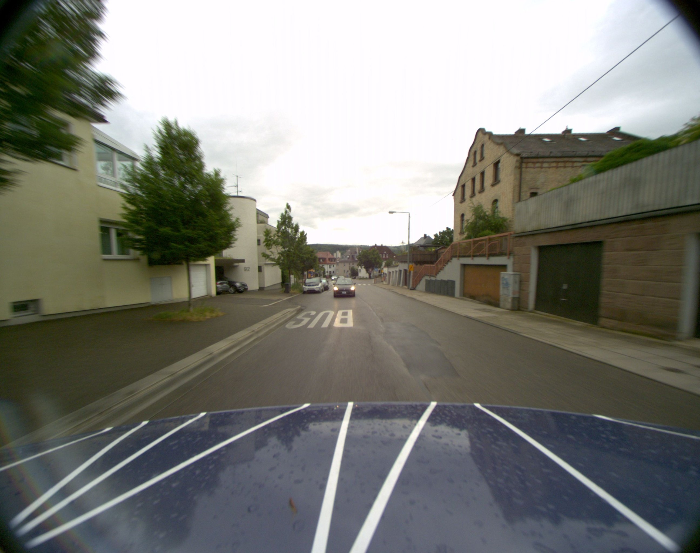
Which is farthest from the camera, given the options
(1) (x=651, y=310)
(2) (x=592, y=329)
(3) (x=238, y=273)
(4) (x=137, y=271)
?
(3) (x=238, y=273)

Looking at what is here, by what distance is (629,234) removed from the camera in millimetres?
5835

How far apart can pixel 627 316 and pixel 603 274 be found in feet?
4.17

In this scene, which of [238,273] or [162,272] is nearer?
[162,272]

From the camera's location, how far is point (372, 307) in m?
13.3

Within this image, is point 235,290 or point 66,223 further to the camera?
point 235,290

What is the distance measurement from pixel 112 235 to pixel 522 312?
1647cm

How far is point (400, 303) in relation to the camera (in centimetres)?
1503

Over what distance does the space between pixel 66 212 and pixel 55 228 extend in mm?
650

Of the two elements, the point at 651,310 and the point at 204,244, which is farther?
the point at 204,244

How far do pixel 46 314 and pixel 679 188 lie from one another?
53.7 feet

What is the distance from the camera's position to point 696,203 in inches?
188

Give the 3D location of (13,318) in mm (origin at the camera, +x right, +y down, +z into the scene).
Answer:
(-9501, 1091, 6904)

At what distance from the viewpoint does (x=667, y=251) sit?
5.11 m

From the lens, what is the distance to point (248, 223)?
22.9 metres

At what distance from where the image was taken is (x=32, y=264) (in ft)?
23.4

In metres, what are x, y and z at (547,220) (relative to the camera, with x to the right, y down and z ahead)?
(6.70, -2.00, 8.38)

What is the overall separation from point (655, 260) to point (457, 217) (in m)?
23.4

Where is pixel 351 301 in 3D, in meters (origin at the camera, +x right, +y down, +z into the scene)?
(-0.02, 1.44, 15.99)

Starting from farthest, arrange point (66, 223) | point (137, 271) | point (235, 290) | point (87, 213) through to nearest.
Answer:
point (235, 290) > point (137, 271) > point (87, 213) > point (66, 223)

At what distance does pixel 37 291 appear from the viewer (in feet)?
23.8

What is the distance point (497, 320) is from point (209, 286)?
16767mm

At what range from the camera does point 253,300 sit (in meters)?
16.5
